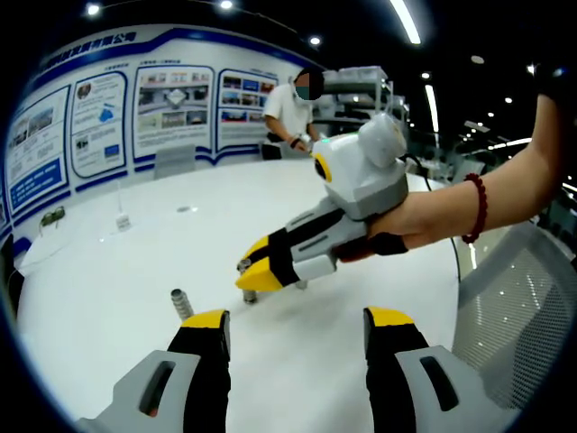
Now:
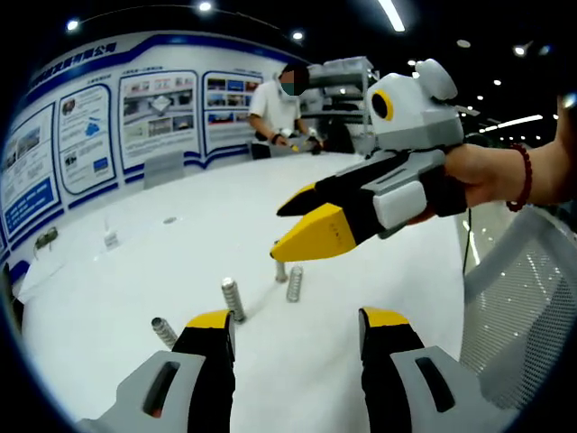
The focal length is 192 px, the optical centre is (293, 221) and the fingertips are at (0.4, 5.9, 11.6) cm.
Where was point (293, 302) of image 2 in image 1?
[300, 290]
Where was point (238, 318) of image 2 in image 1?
[249, 299]
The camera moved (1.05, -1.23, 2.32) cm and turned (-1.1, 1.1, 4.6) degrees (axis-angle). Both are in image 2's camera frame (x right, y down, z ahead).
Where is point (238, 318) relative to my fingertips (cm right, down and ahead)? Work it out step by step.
Same point in image 1: (249, 299)
Lens distortion: too large to triangulate
Depth by eye: about 18.1 cm
Right of the camera: about -5.9 cm
Down from the camera: about 10.5 cm
Offset = (right, down, depth) - fingertips = (-5.9, 10.5, 18.1) - (0.4, 5.9, 11.6) = (-6.3, 4.6, 6.5) cm
Between the fingers? no
